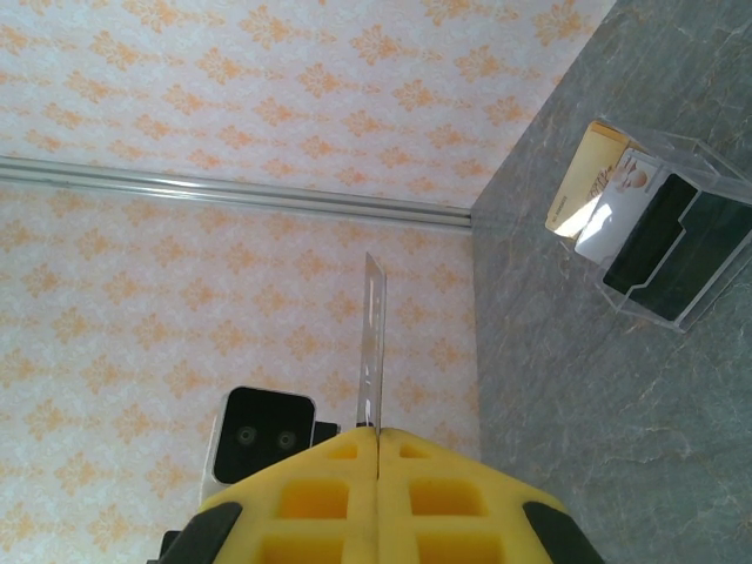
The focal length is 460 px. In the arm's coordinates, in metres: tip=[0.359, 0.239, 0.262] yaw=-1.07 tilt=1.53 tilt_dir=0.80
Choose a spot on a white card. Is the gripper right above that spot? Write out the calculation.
White card: at (617, 212)
Going straight down, the gripper lands: right of the image
Offset right in the image ≈ -0.074 m
Offset up in the image ≈ 0.231 m
Image right, in the arm's axes = (cos(yaw), sin(yaw)) = (cos(-1.07), sin(-1.07)) = (0.480, -0.877)
Image up, in the arm's axes = (-sin(yaw), cos(yaw)) = (0.877, 0.480)
Move = offset right × image right + offset up × image up = -0.074 × (0.480, -0.877) + 0.231 × (0.877, 0.480) = (0.167, 0.176) m
Target = tip + move = (0.359, 0.239) + (0.167, 0.176) = (0.526, 0.415) m
Length of the move = √(0.167² + 0.176²) = 0.243 m
Lined up (within 0.02 m)? 0.243 ≥ 0.02, so no
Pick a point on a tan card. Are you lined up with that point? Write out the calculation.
Tan card: at (588, 176)
Going straight down, the gripper lands: right of the image
Offset right in the image ≈ -0.069 m
Offset up in the image ≈ 0.268 m
Image right, in the arm's axes = (cos(yaw), sin(yaw)) = (cos(-1.07), sin(-1.07)) = (0.480, -0.877)
Image up, in the arm's axes = (-sin(yaw), cos(yaw)) = (0.877, 0.480)
Move = offset right × image right + offset up × image up = -0.069 × (0.480, -0.877) + 0.268 × (0.877, 0.480) = (0.202, 0.189) m
Target = tip + move = (0.359, 0.239) + (0.202, 0.189) = (0.561, 0.428) m
Length of the move = √(0.202² + 0.189²) = 0.277 m
Lined up (within 0.02 m)? 0.277 ≥ 0.02, so no
